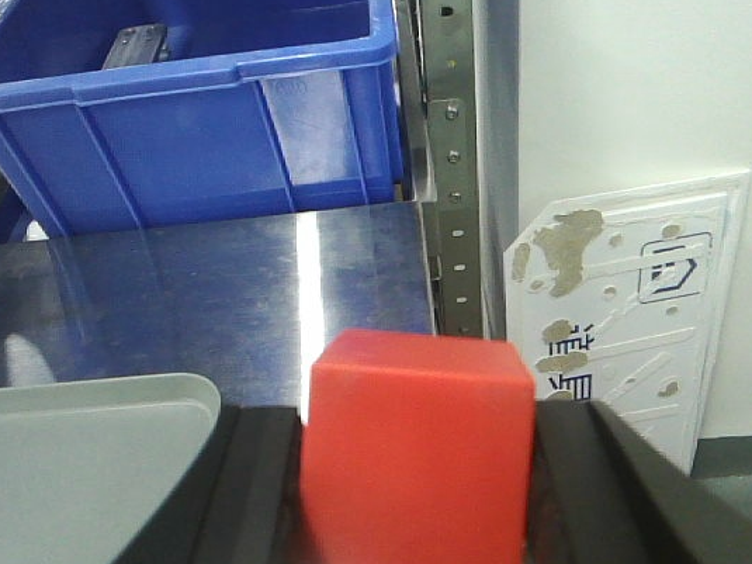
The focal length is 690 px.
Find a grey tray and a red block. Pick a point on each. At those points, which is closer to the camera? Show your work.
Grey tray: at (76, 469), depth ≈ 37.5 cm
Red block: at (420, 440), depth ≈ 9.7 cm
Compare the depths: 9.7 < 37.5
Answer: red block
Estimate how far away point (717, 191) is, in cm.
89.2
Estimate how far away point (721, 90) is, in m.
0.802
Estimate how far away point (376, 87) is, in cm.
53.6
